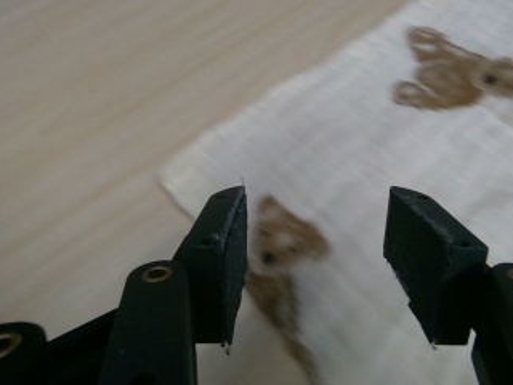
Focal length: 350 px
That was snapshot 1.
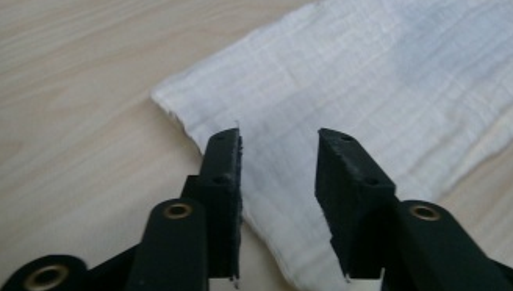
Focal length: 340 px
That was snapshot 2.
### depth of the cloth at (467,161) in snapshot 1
approx. 15.9 cm

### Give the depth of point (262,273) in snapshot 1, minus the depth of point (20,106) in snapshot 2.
-3.7 cm

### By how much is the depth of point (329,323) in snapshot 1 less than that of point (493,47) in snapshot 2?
9.3 cm

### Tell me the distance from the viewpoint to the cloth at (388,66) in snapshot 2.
approx. 21.0 cm

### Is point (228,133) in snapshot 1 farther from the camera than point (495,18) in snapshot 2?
no

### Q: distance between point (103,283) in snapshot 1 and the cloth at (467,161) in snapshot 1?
approx. 17.2 cm

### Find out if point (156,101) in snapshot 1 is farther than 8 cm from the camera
yes

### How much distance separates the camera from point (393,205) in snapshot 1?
approx. 9.3 cm

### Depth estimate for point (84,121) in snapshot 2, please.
approx. 17.8 cm

